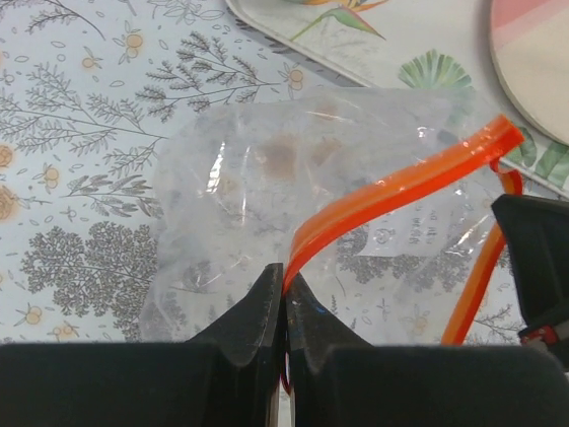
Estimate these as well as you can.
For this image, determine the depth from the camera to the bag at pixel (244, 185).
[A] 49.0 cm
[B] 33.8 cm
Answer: [B]
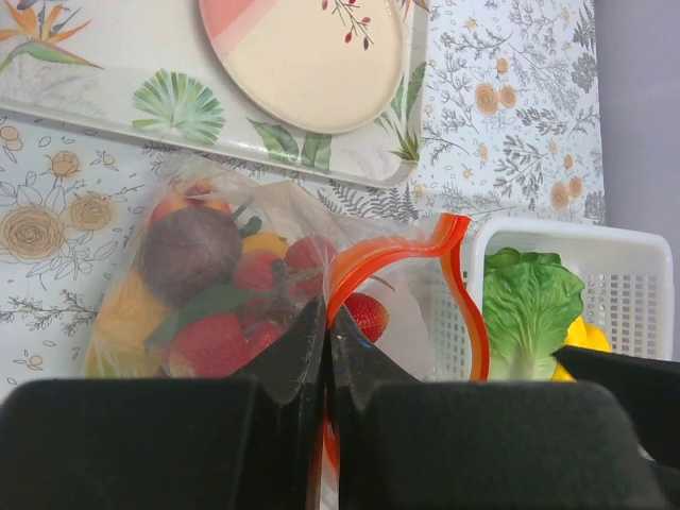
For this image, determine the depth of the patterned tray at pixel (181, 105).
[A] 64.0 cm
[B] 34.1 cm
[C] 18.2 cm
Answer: [B]
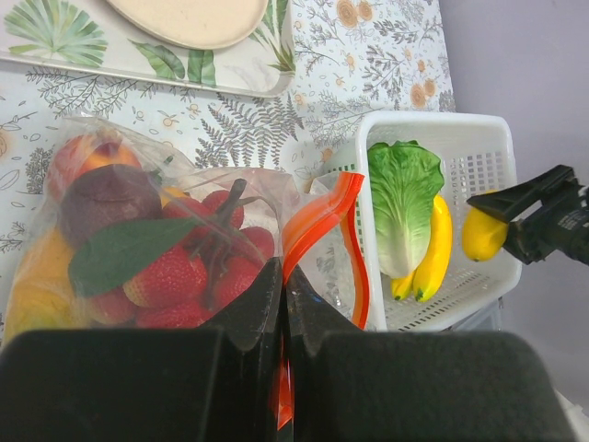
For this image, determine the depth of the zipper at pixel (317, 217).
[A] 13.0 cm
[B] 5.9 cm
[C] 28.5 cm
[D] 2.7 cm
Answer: [A]
